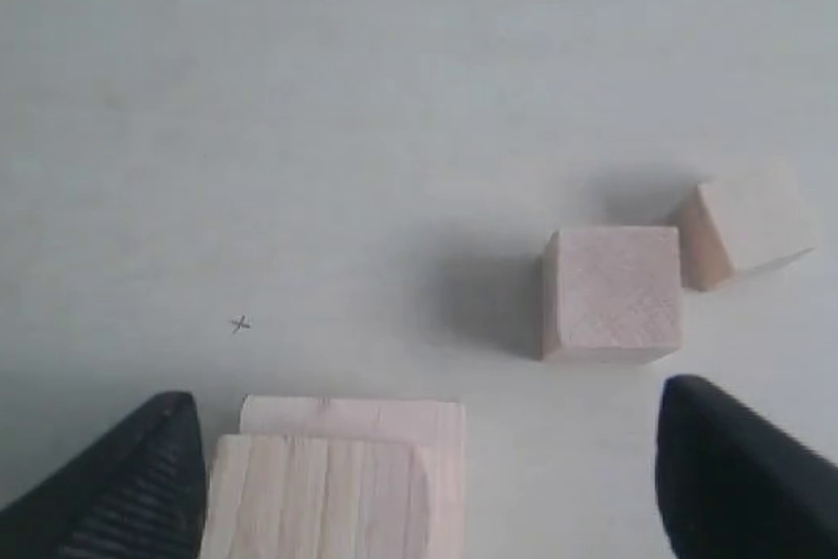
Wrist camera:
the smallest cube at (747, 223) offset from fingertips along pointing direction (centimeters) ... 21
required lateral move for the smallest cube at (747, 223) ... right
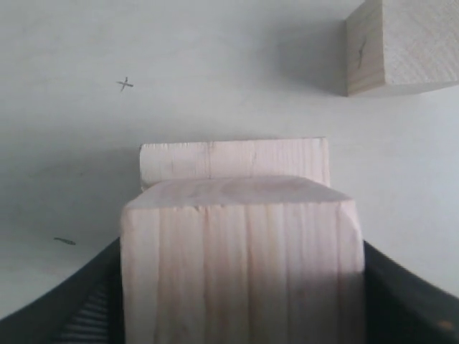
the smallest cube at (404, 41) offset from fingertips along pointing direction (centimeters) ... 8
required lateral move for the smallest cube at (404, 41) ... right
